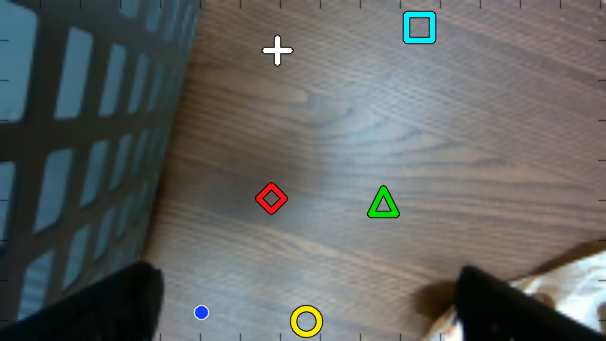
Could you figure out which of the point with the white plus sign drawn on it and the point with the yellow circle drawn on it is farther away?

the point with the yellow circle drawn on it

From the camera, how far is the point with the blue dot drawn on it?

288 mm

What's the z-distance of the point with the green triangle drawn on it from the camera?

277 mm

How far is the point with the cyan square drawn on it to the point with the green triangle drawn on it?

149 mm

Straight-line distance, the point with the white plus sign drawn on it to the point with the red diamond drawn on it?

124 mm

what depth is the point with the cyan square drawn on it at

250 mm

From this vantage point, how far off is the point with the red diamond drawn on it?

271 mm

